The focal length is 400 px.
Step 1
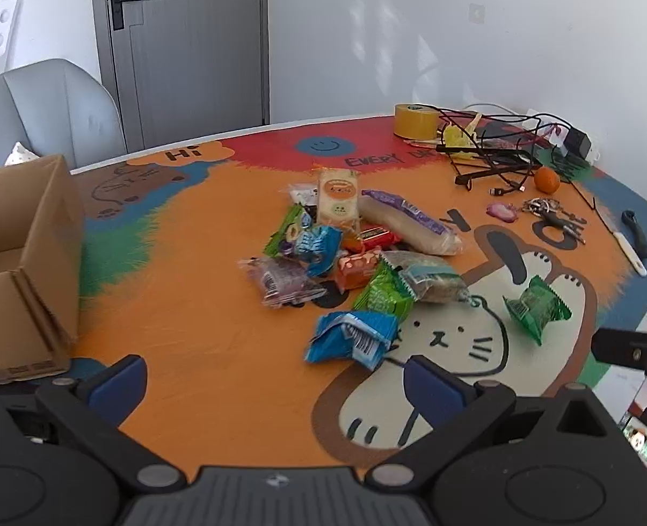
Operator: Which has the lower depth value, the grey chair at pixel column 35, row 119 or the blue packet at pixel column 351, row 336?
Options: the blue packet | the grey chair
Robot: the blue packet
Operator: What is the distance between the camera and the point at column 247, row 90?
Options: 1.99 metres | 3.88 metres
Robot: 1.99 metres
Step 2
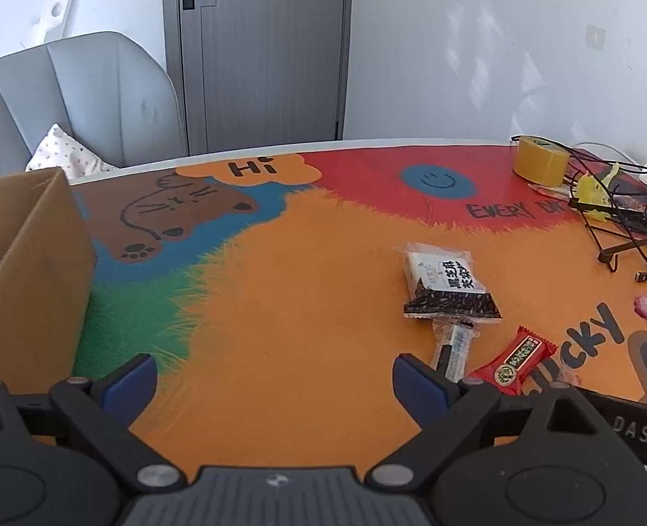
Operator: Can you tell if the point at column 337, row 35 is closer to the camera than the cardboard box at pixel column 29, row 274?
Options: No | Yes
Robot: No
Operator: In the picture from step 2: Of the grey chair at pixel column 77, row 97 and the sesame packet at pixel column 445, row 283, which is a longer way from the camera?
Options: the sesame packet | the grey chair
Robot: the grey chair
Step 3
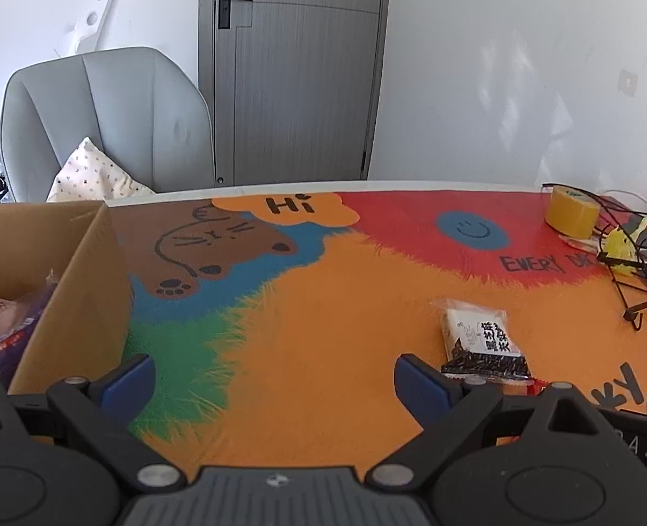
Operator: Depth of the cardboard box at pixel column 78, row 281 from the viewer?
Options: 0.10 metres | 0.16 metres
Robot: 0.16 metres
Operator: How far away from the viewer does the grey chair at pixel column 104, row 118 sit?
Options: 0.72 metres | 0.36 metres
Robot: 0.72 metres
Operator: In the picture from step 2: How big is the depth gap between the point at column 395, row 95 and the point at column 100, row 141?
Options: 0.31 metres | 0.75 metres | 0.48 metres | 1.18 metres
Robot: 0.75 metres
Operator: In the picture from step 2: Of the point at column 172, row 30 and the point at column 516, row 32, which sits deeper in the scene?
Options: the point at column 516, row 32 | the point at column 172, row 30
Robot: the point at column 172, row 30
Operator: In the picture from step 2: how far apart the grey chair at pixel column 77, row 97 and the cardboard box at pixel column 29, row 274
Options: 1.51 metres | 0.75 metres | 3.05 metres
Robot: 0.75 metres
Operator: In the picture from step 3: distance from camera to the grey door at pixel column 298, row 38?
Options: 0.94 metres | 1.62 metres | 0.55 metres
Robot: 1.62 metres
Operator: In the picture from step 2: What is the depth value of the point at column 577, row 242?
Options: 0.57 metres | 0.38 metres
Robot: 0.38 metres
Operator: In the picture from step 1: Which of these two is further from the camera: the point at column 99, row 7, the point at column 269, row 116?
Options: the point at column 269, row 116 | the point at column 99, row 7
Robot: the point at column 269, row 116
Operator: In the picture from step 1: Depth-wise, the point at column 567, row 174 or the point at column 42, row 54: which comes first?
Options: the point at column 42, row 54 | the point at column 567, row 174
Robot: the point at column 567, row 174
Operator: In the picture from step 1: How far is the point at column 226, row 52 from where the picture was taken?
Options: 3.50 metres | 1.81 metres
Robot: 1.81 metres
